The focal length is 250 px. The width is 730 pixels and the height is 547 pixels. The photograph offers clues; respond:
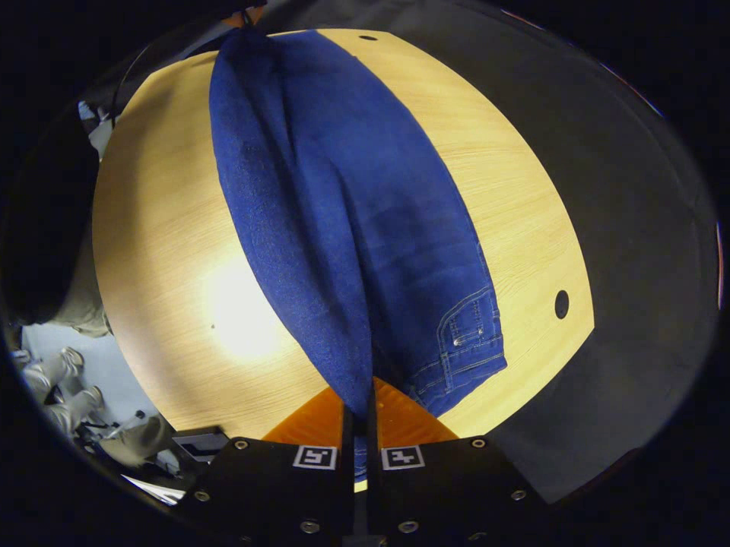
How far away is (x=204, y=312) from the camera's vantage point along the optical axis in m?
0.195

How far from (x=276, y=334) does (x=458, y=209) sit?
25.4cm

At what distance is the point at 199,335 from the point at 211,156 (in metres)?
0.224

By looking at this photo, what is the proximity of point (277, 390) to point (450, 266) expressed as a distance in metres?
0.234

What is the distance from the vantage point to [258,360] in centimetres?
20.4

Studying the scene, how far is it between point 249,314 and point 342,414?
15.2cm

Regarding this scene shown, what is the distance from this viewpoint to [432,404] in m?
0.224

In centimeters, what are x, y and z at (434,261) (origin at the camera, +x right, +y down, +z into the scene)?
(7.4, -1.4, 25.1)

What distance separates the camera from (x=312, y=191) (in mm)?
209

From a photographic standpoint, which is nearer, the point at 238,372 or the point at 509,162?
the point at 238,372

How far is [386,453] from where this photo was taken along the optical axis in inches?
2.34

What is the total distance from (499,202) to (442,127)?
0.500 feet

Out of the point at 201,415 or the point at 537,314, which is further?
the point at 537,314

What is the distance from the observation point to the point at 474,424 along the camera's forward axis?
254 millimetres

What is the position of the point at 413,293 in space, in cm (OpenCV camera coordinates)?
(4.8, 2.3, 23.9)

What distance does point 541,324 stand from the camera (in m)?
0.301

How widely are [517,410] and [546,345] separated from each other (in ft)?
0.434

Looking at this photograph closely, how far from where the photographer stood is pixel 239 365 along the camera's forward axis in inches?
7.82

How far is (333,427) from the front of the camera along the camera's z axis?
0.084 metres

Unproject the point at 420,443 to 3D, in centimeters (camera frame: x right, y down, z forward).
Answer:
(2.2, 7.3, 6.9)

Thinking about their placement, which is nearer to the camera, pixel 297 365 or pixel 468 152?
pixel 297 365
